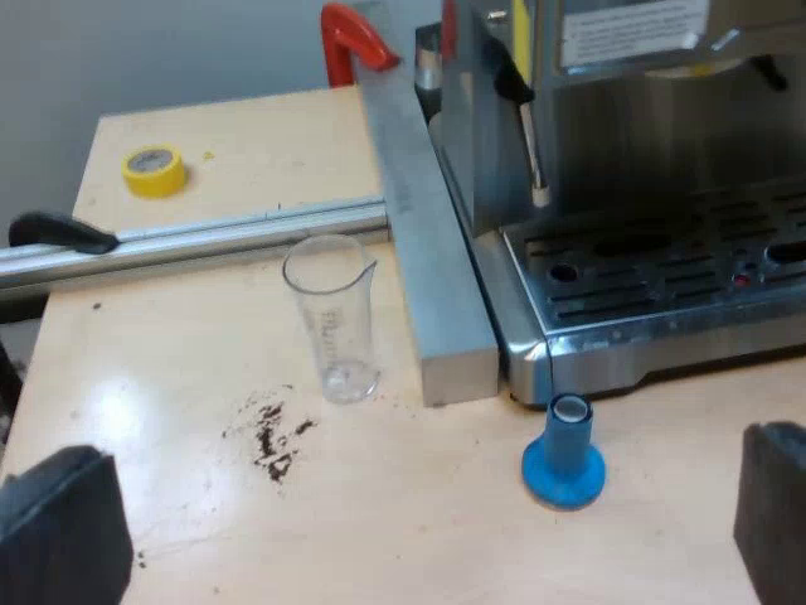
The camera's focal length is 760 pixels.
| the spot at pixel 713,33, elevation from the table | 23.9 cm. |
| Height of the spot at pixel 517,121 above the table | 13.8 cm. |
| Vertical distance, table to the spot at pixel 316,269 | 9.2 cm. |
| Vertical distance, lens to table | 41.2 cm. |
